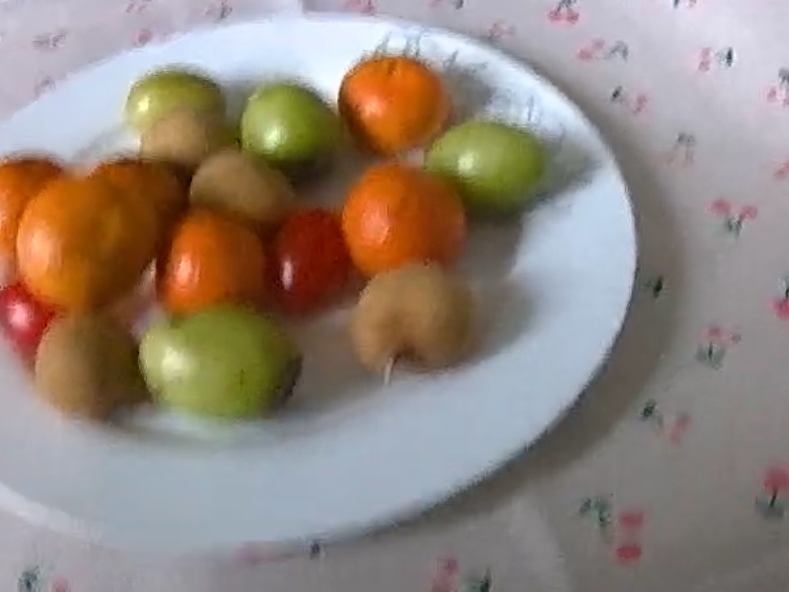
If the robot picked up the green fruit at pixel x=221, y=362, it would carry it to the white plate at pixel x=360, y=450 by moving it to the right in the frame.
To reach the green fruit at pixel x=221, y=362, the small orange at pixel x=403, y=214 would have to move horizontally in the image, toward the left.
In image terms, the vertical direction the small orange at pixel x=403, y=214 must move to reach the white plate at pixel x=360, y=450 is down.
